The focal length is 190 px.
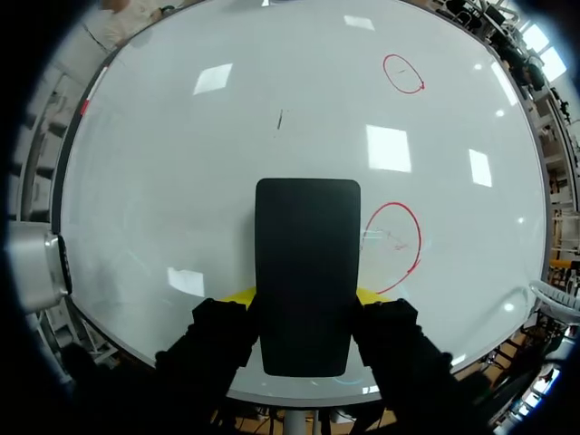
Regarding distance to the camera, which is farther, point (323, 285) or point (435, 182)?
point (435, 182)

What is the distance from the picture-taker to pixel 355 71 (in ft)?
0.403

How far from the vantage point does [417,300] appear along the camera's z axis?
0.116m

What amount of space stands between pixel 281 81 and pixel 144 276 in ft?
0.659

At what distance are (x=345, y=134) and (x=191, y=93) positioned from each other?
0.140 m

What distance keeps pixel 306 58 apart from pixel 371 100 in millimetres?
69

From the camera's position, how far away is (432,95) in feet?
0.397

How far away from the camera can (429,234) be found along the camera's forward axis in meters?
0.117

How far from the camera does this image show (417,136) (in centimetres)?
12.0

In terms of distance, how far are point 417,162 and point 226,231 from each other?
145mm

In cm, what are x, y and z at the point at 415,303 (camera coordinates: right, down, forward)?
(8.7, 6.5, 11.6)

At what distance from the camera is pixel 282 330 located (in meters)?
0.083

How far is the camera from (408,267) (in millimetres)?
117

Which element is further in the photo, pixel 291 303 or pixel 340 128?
pixel 340 128

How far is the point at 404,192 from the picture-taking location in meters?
0.119

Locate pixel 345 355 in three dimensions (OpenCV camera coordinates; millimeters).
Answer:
(24, 75, 83)

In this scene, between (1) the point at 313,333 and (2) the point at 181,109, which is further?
(2) the point at 181,109

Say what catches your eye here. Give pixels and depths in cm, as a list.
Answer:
- red circle [394, 237]: 11.8 cm
- black eraser [307, 273]: 8.3 cm
